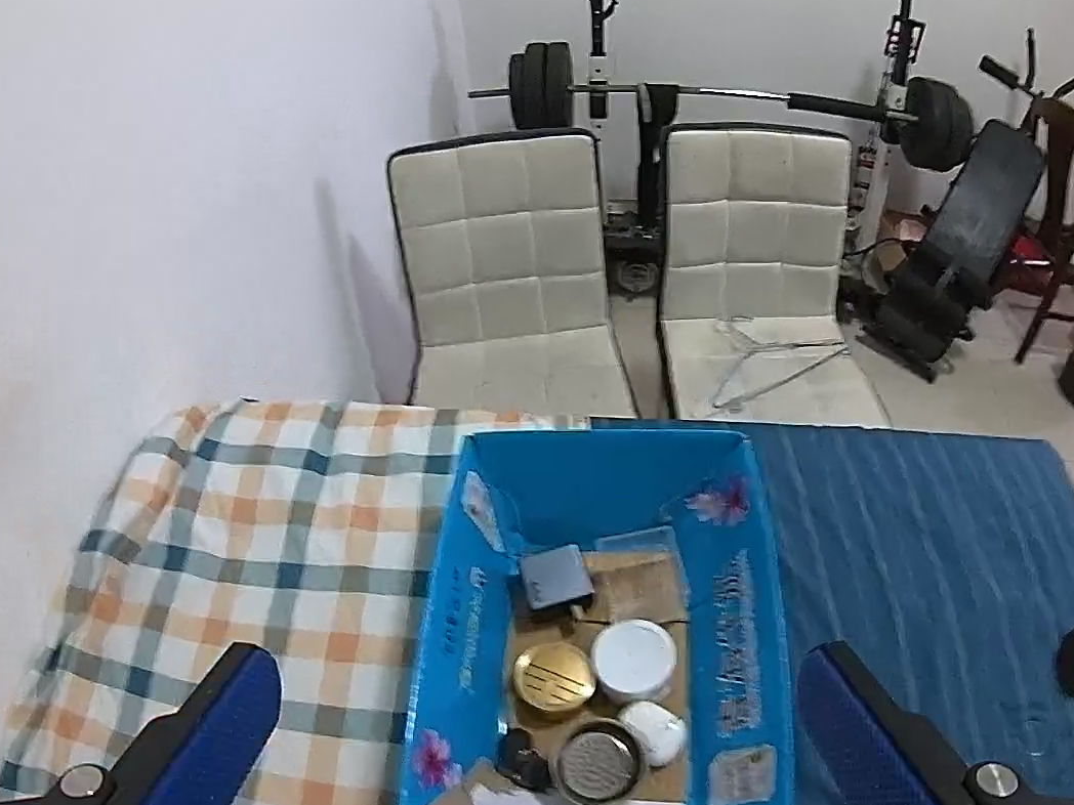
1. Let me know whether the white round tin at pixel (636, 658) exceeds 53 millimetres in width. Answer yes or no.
Yes
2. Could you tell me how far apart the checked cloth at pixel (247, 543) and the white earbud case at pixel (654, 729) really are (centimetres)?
45.1 centimetres
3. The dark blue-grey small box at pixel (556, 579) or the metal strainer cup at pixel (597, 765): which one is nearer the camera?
The metal strainer cup
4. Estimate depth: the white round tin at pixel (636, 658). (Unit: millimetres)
482 millimetres
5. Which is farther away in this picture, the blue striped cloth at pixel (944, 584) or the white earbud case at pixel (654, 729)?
The blue striped cloth
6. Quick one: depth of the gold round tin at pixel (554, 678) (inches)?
19.0 inches
